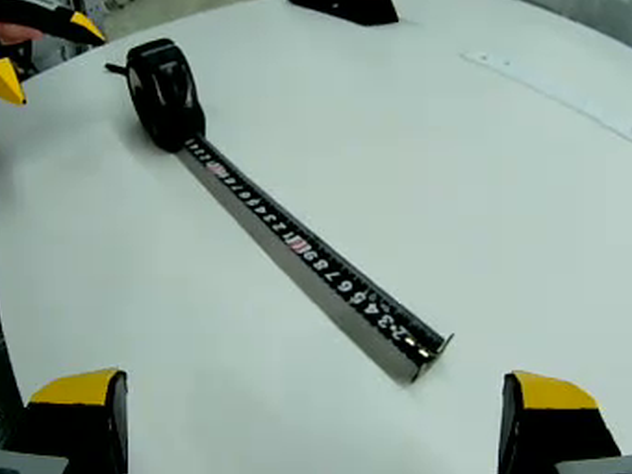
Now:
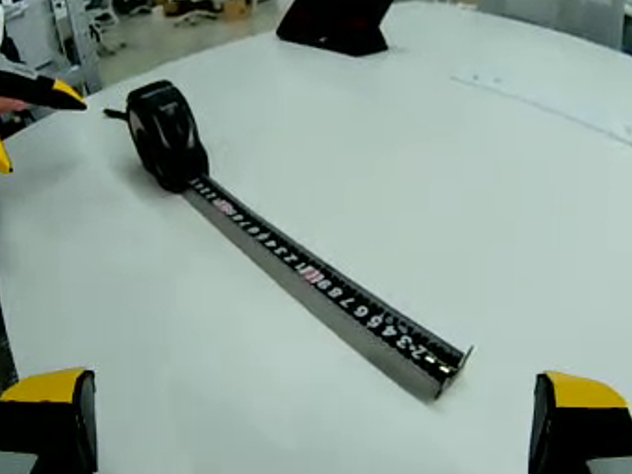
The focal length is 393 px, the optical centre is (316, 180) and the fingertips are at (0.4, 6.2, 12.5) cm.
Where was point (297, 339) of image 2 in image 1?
[279, 310]
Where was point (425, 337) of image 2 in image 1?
[406, 319]
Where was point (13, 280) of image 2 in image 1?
[5, 234]
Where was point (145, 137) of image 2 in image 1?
[143, 95]
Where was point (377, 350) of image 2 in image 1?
[358, 328]
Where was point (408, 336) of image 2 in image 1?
[390, 315]
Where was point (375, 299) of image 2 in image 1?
[360, 274]
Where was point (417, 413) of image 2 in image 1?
[395, 396]
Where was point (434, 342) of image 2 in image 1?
[416, 324]
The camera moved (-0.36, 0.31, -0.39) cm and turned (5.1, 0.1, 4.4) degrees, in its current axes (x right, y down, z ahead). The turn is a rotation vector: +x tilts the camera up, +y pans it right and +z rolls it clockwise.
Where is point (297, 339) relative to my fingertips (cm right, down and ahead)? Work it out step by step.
Match in image 1: (279, 310)
Lens distortion: too large to triangulate
Depth ~ 20.2 cm
Right of the camera ~ -1.0 cm
Down from the camera ~ 8.7 cm
Offset = (right, down, depth) - fingertips = (-1.0, 8.7, 20.2) - (0.4, 6.2, 12.5) = (-1.4, 2.5, 7.7) cm
Between the fingers? no
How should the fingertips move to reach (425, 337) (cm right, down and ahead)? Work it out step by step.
Match in image 1: (406, 319)
Lens distortion: too large to triangulate
Depth ~ 18.4 cm
Right of the camera ~ 5.6 cm
Down from the camera ~ 8.1 cm
Offset = (right, down, depth) - fingertips = (5.6, 8.1, 18.4) - (0.4, 6.2, 12.5) = (5.2, 1.9, 5.9) cm
Between the fingers? no
